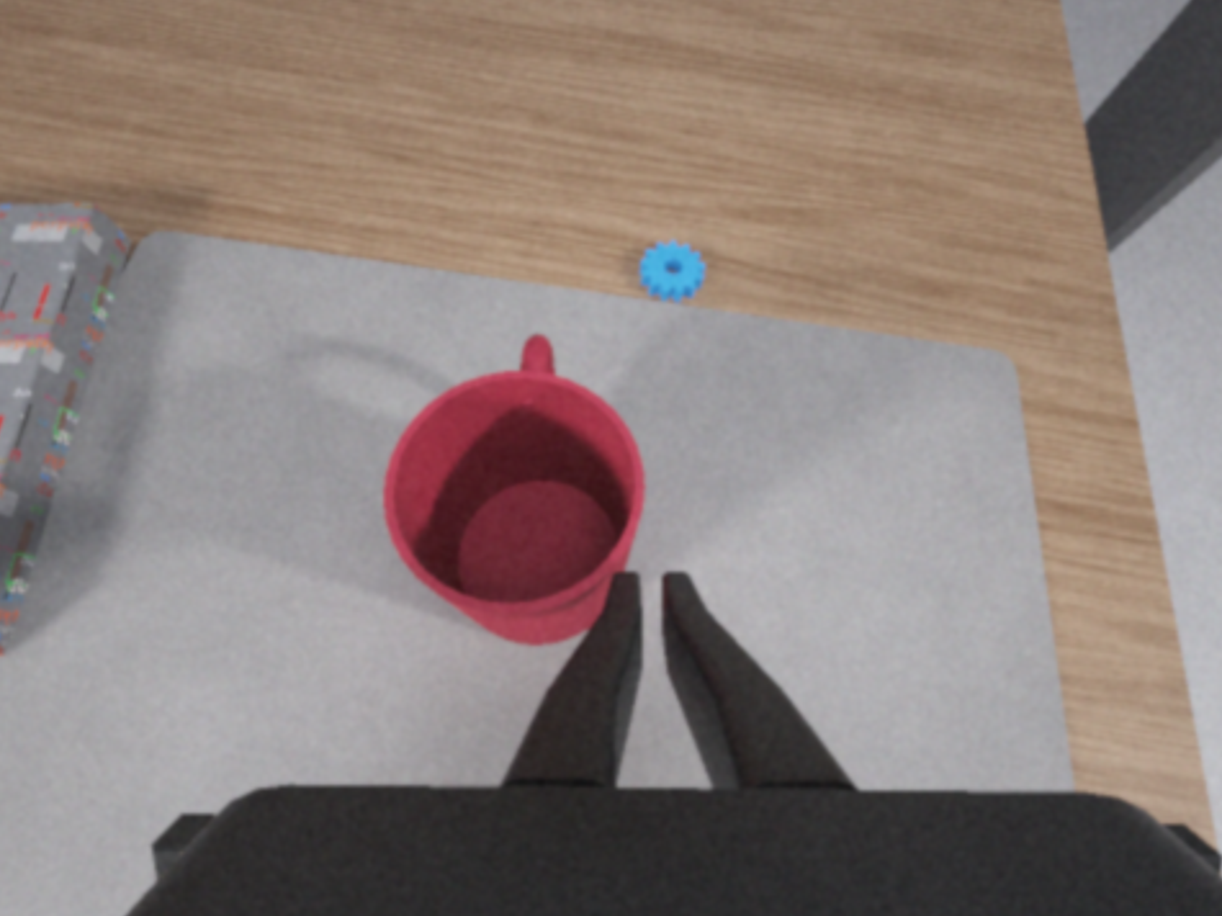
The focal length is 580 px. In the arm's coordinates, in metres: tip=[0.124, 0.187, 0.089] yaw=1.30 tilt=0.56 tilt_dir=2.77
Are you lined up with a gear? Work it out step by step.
Gear: at (667, 281)
Going straight down, the gripper lands at: (625, 641)
Offset right in the picture ~ 0.022 m
Offset up in the picture ~ 0.192 m
Picture right, in the arm's axes = (cos(yaw), sin(yaw)) = (cos(1.30), sin(1.30)) = (0.267, 0.964)
Picture up, in the arm's axes = (-sin(yaw), cos(yaw)) = (-0.964, 0.267)
Move = offset right * picture right + offset up * picture up = 0.022 * (0.267, 0.964) + 0.192 * (-0.964, 0.267) = (-0.179, 0.072) m
New position = tip + move = (0.124, 0.187) + (-0.179, 0.072) = (-0.055, 0.259) m
Distance to move = sqrt((-0.179)**2 + 0.072**2) = 0.193 m
Lined up (within 0.02 m)? 0.193 >= 0.02, so no
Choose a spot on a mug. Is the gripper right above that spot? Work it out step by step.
Mug: at (518, 500)
Going straight down, the gripper lands at: (625, 641)
Offset right in the picture ~ -0.052 m
Offset up in the picture ~ 0.063 m
Picture right, in the arm's axes = (cos(yaw), sin(yaw)) = (cos(1.30), sin(1.30)) = (0.267, 0.964)
Picture up, in the arm's axes = (-sin(yaw), cos(yaw)) = (-0.964, 0.267)
Move = offset right * picture right + offset up * picture up = -0.052 * (0.267, 0.964) + 0.063 * (-0.964, 0.267) = (-0.075, -0.033) m
New position = tip + move = (0.124, 0.187) + (-0.075, -0.033) = (0.049, 0.154) m
Distance to move = sqrt((-0.075)**2 + (-0.033)**2) = 0.082 m
Lined up (within 0.02 m)? 0.082 >= 0.02, so no
